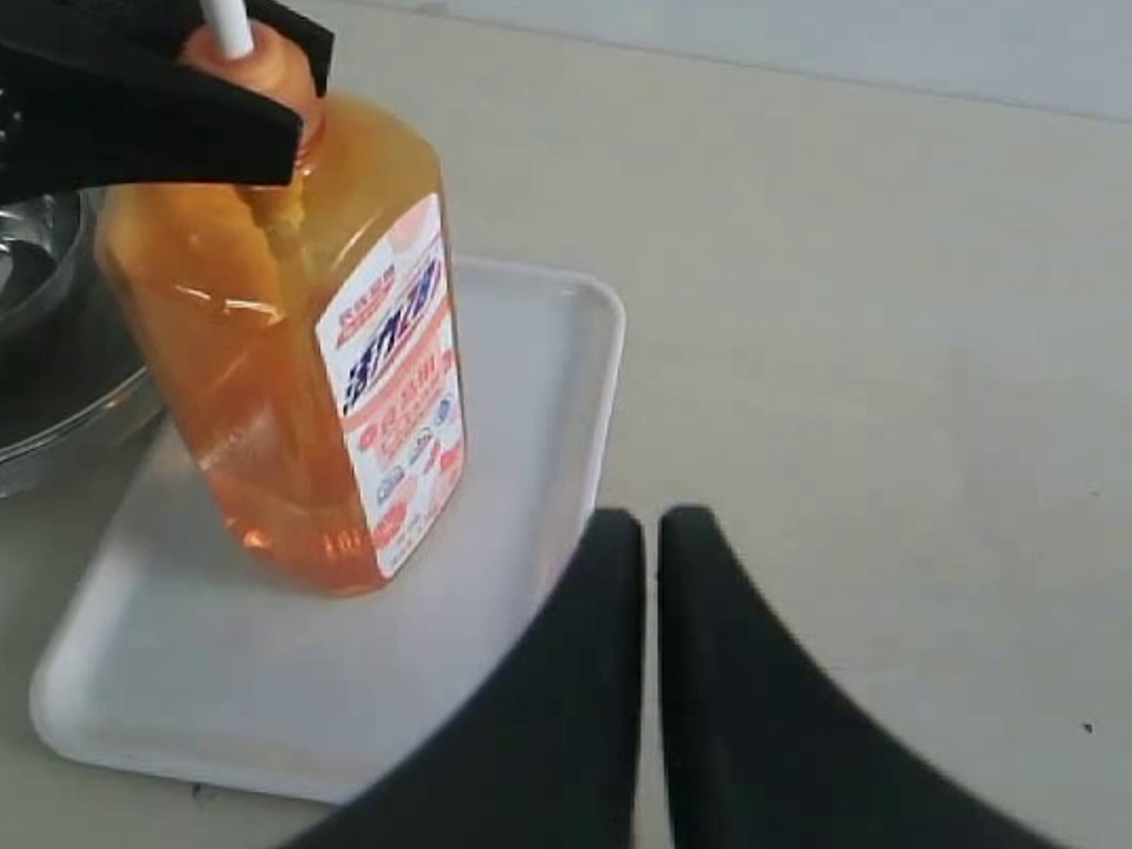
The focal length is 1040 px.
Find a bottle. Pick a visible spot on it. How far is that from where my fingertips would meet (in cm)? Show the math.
Where the fingertips would meet: pixel (655, 580), depth: about 12.0 cm
Bottle: pixel (287, 325), depth: about 28.1 cm
Forward = object depth - fingertip depth = 28.1 - 12.0 = 16.1 cm
Right of the fingertips: about -10.0 cm
Down from the fingertips: about -2.6 cm
Distance = sqrt(forward^2 + right^2 + down^2) = sqrt(16.1^2 + (-10.0)^2 + (-2.6)^2) = 19.1 cm
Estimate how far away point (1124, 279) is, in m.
0.588
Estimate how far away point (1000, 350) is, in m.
0.549
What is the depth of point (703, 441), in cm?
50.0
